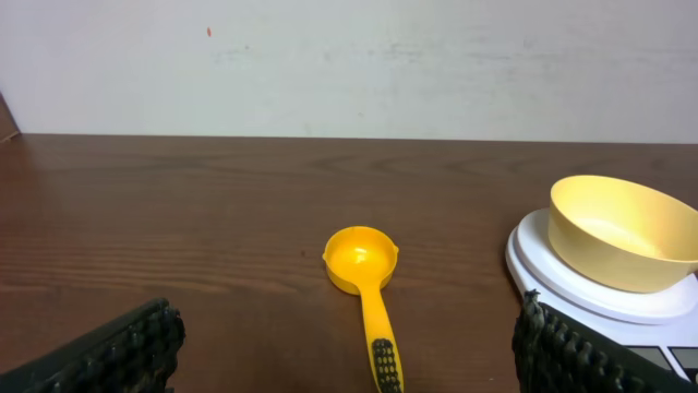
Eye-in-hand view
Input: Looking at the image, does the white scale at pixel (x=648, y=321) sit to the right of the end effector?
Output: yes
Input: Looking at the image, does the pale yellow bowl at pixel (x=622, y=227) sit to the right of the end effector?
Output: yes
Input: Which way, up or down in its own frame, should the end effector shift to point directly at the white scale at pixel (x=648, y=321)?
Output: down
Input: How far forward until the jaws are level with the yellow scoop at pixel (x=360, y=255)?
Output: 21.8 cm
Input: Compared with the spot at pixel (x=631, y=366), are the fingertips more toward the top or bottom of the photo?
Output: top
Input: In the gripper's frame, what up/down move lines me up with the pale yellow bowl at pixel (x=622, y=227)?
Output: down: 9.8 cm
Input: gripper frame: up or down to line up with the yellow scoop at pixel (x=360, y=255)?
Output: down
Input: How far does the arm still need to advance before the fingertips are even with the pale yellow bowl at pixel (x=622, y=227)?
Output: 21.2 cm
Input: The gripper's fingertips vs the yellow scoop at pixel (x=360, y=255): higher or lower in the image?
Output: lower
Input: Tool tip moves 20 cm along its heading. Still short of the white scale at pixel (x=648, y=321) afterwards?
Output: no
